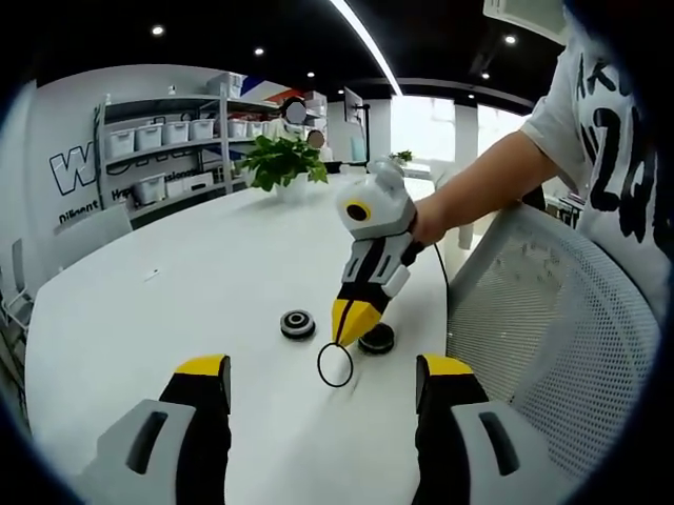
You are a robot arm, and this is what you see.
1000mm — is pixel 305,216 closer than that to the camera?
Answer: yes
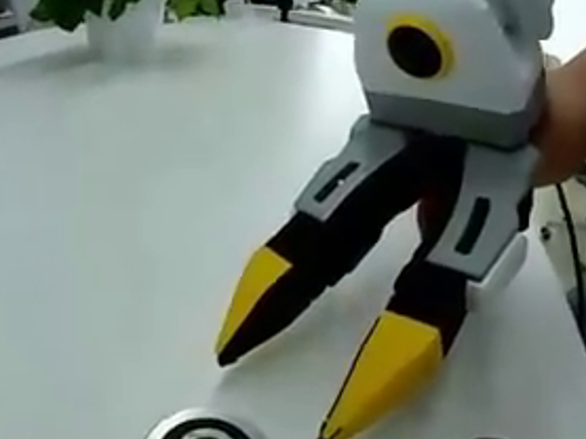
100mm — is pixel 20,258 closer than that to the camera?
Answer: no
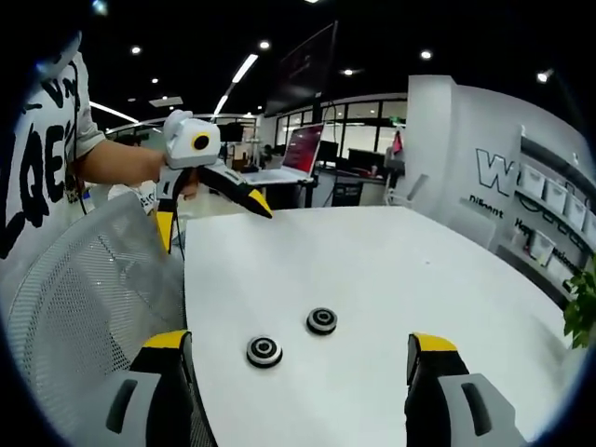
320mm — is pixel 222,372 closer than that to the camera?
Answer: yes
